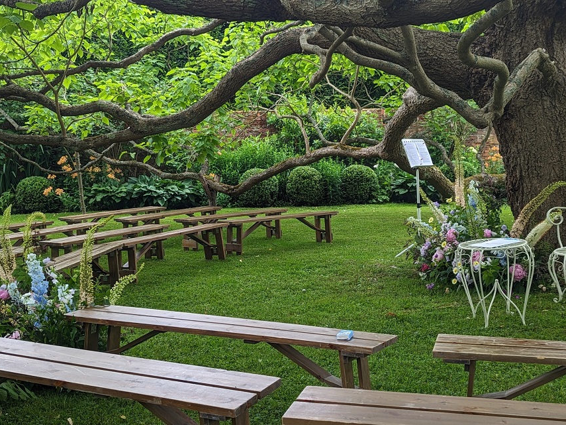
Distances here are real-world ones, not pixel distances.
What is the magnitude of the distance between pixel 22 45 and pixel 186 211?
426 cm

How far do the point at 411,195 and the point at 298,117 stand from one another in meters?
6.73

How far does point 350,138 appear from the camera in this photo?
359 inches

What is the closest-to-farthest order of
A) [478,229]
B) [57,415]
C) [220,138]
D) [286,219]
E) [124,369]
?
1. [124,369]
2. [57,415]
3. [478,229]
4. [220,138]
5. [286,219]

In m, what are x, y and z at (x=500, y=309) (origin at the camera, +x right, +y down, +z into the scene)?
(1.82, 0.81, 5.04)

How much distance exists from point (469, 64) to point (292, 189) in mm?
9691

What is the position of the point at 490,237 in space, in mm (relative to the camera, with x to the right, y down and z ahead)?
(1961, 231, 5692)

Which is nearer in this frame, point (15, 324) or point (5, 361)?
point (5, 361)

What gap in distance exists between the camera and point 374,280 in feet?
20.2

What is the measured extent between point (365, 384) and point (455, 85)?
4279 mm

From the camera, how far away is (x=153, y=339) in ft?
14.1

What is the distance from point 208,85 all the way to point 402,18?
5.76 m

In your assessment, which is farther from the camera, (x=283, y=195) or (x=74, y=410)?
(x=283, y=195)

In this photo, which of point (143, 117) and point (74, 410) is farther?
point (143, 117)

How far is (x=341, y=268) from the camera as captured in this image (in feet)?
22.5

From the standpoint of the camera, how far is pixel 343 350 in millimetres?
2694

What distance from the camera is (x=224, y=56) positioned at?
1022 cm

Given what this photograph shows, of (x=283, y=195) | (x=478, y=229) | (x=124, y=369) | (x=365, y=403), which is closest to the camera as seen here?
(x=365, y=403)

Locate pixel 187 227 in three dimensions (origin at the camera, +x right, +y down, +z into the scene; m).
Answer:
(-1.29, 0.20, 7.90)

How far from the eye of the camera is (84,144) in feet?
18.2

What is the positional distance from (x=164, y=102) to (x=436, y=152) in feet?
29.8

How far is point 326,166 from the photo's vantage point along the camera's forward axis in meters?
14.7

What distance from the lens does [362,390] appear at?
6.77ft
